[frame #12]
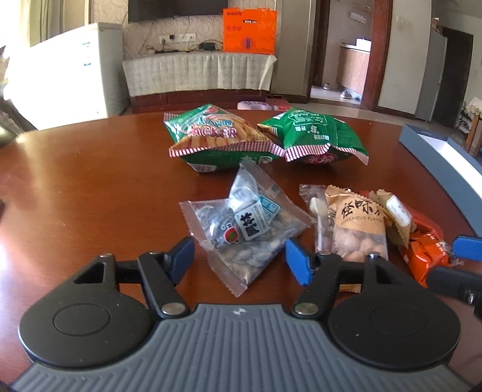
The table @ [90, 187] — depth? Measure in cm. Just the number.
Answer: 23.5
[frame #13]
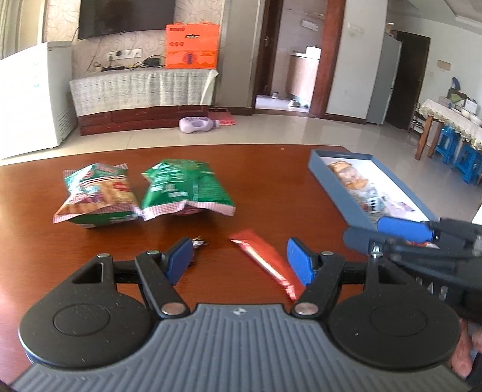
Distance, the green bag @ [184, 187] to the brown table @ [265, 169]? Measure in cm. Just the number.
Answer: 21.0
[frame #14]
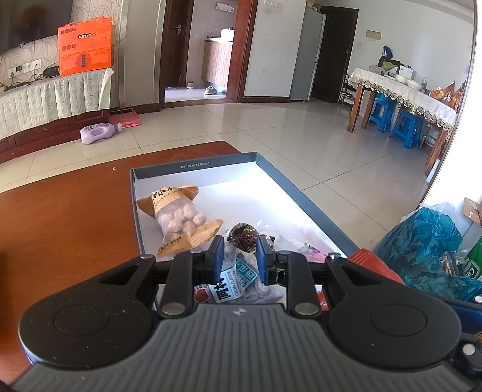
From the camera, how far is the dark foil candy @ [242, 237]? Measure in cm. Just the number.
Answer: 15.5
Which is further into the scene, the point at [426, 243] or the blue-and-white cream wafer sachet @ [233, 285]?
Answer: point at [426, 243]
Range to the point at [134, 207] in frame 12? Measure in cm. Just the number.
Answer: 21.2
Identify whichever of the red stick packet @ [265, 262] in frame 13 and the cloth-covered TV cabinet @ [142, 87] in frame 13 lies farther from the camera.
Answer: cloth-covered TV cabinet
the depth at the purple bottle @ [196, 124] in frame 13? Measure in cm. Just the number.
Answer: 171.6
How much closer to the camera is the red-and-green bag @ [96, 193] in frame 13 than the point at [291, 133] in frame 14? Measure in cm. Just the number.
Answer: 168.7
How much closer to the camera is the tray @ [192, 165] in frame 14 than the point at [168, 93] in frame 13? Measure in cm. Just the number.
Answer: 134.9
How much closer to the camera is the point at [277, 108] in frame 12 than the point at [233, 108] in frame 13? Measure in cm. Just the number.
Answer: 41.4
